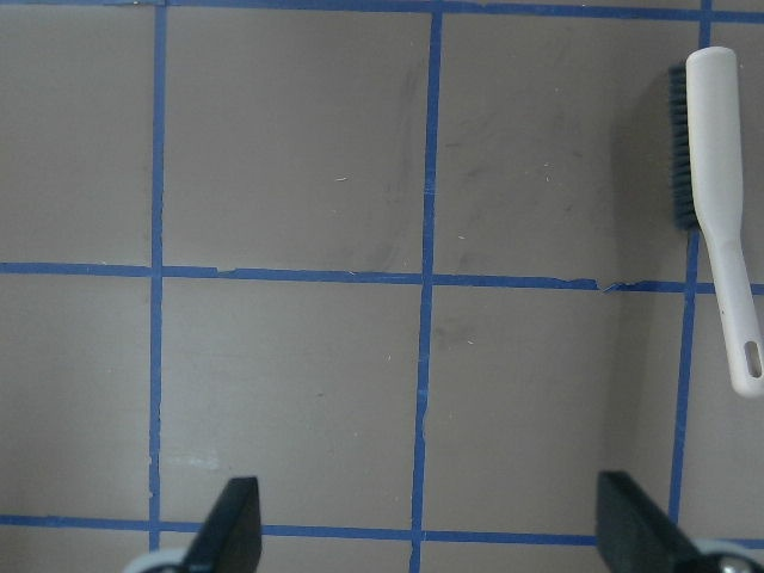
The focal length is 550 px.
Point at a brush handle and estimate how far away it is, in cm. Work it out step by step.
Position in the image: (712, 66)
Edge pixels: (707, 47), (738, 392)
Apparent size = √((738 − 707)² + (392 − 47)²) = 346 px
Actual size ≈ 27.0 cm
Depth = focal length × actual size ÷ apparent size = 550 × 27.0 ÷ 346 = 42.9 cm
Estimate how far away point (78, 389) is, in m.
0.510
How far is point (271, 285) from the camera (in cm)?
50.2
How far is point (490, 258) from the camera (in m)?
0.499
